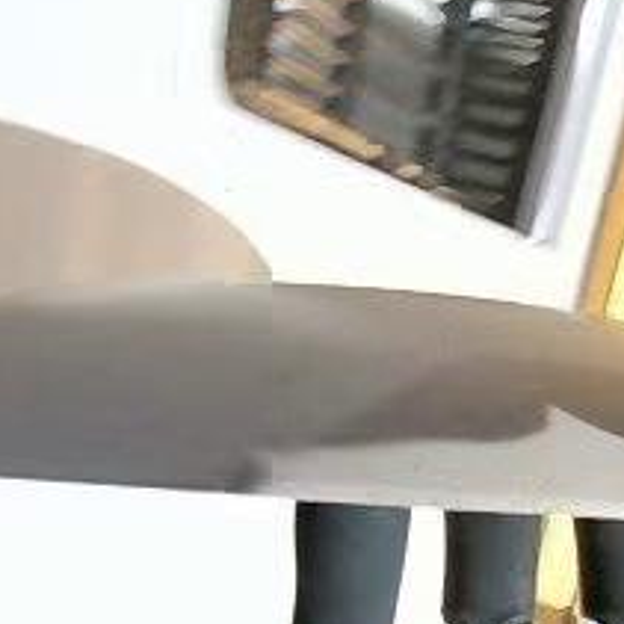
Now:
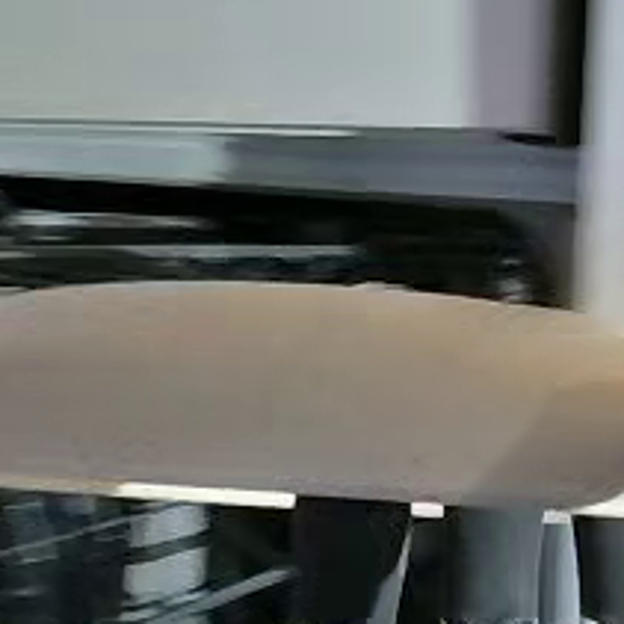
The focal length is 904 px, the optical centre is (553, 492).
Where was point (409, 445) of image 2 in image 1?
moved
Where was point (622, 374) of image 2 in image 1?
moved
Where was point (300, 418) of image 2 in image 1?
moved
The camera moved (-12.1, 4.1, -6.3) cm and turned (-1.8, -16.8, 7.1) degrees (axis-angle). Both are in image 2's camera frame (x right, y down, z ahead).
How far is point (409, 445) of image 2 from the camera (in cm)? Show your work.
In image 1: it moved, so can't triangulate
Estimated depth ≈ 10.5 cm
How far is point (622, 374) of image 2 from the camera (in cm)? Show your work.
In image 1: it moved, so can't triangulate
Estimated depth ≈ 10.8 cm
